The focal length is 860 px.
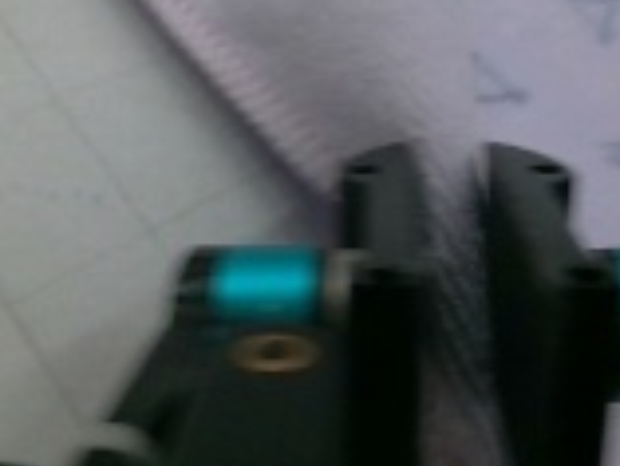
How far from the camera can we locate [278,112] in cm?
11.3

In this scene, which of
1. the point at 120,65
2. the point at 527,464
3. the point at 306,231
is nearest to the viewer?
the point at 527,464

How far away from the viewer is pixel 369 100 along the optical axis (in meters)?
0.11

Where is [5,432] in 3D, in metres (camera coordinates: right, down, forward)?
(-0.034, 0.023, 0.101)

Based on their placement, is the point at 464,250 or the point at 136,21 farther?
the point at 136,21

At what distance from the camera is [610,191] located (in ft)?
0.42

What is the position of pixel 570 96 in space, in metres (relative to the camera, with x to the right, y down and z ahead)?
(0.044, -0.023, 0.141)

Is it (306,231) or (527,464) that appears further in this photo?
(306,231)

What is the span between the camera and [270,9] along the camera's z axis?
0.404 feet

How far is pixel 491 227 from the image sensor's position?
9.2 centimetres

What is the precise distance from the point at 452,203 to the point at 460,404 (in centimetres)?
2.3

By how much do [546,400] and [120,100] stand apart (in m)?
0.08

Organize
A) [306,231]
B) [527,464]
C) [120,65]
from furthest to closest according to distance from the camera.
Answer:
[120,65] > [306,231] > [527,464]

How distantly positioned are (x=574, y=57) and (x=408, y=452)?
0.10 meters

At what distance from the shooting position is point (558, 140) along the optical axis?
0.13 metres

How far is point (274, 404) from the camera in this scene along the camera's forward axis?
0.209 feet

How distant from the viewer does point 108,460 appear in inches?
2.52

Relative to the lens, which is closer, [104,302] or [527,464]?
[527,464]

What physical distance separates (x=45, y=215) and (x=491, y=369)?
6.1 centimetres

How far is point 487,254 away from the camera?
94 mm

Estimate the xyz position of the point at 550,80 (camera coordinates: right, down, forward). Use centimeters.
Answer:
(4.1, -2.6, 14.2)

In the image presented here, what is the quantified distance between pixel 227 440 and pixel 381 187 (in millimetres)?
37

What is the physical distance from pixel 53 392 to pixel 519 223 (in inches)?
2.30
